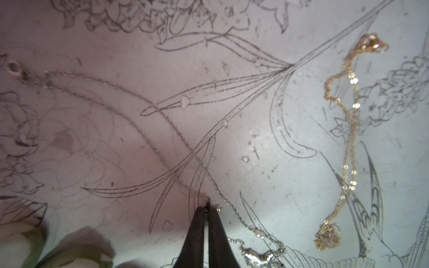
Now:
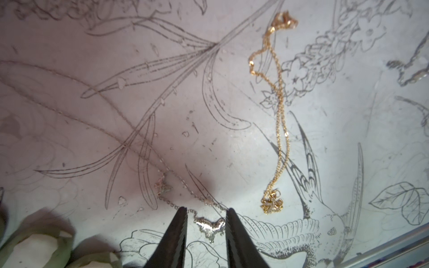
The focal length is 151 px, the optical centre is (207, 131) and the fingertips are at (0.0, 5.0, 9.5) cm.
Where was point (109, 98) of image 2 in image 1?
[170, 117]
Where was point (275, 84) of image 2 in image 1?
[349, 112]
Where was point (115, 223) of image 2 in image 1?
[156, 248]
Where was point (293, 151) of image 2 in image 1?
[359, 184]
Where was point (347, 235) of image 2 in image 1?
out of view
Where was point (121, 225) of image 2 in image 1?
[162, 251]
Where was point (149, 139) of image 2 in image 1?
[205, 162]
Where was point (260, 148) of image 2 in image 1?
[323, 178]
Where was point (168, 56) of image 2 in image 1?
[239, 76]
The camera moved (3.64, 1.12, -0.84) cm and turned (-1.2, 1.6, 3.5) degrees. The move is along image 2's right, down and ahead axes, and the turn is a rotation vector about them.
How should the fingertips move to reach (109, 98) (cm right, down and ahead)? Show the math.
In image 1: (170, 117)
Lens distortion: small
With the camera's turn undone = (170, 117) rotated by (1.2, -1.6, -3.5) degrees = (165, 116)
Disparity in x = 165 - 109 = 56 px
Pixels from centre = 165 - 207 = -42 px
Depth = (focal length · move right - pixels from centre · move ahead) / disparity = (151 · 3.64 - (-42) · (-0.84)) / 56 = (549.64 - 35.28) / 56 = 514.36 / 56 = 9.2 cm
Right of the camera = (x - centre x) · depth / focal length = (109 - 207) · 9.2 / 151 = -6.0 cm
Down from the camera = (y - centre y) · depth / focal length = (98 - 131) · 9.2 / 151 = -2.0 cm
From the fingertips = (right, down, depth) - fingertips = (-6.0, -2.0, 9.2) - (0.0, 5.0, 9.5) = (-6.0, -7.0, -0.3) cm
If I closed now, would that point be between the fingertips? no
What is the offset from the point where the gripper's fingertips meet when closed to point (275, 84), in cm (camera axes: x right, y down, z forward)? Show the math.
In image 1: (349, 112)
Lens distortion: small
With the camera's turn undone = (349, 112) rotated by (1.2, -1.6, -3.5) degrees = (340, 101)
Disparity in x = 340 - 275 = 65 px
Pixels from centre = 340 - 207 = 133 px
Depth = (focal length · move right - pixels from centre · move ahead) / disparity = (151 · 3.64 - 133 · (-0.84)) / 65 = (549.64 - (-111.72)) / 65 = 661.36 / 65 = 10.2 cm
Right of the camera ≈ 4.6 cm
Down from the camera ≈ -3.0 cm
From the fingertips = (right, down, depth) - fingertips = (4.6, -3.0, 10.2) - (0.0, 5.0, 9.5) = (4.6, -8.0, 0.7) cm
If I closed now, would that point be between the fingertips? no
